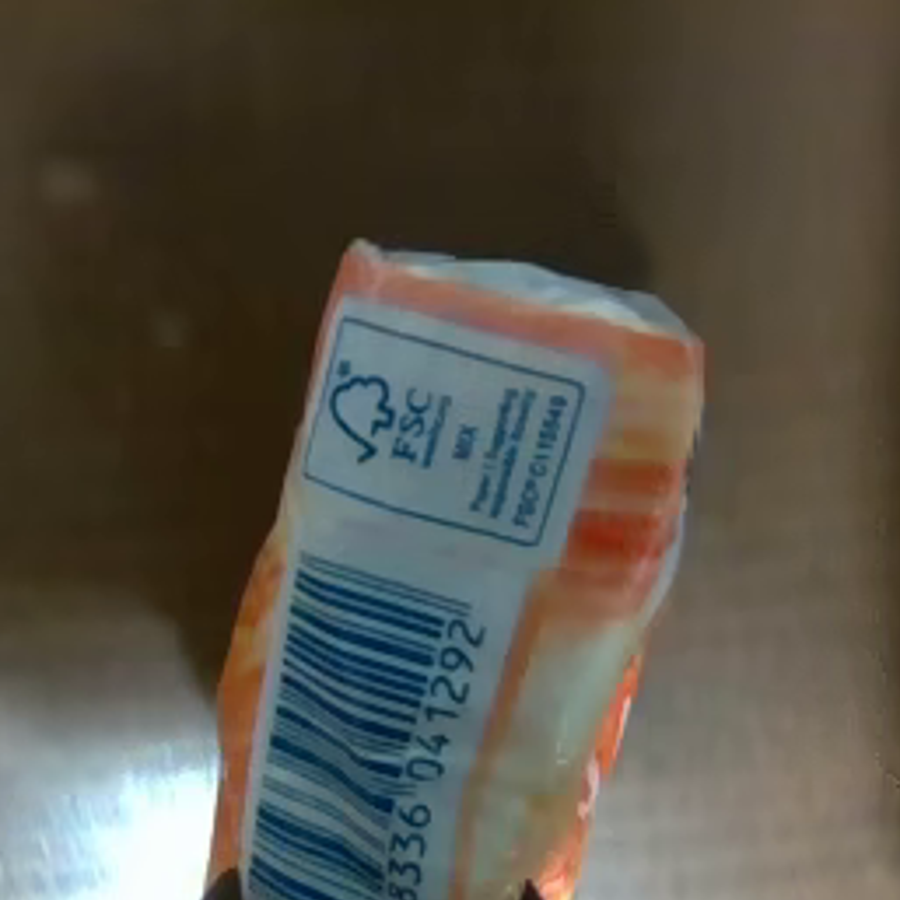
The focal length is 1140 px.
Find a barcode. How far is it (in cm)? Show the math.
Pixel: (362, 639)
Opposite edges: (266, 741), (403, 772)
Size in pixels = sqrt((403 - 266)**2 + (772 - 741)**2) = 140 px
Real size ~ 1.0 cm
Depth = focal length * real size / size in pixels = 1140 * 1.0 / 140 = 8.1 cm
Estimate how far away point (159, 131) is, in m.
0.113
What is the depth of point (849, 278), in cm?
12.0
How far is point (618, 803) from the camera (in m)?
0.130
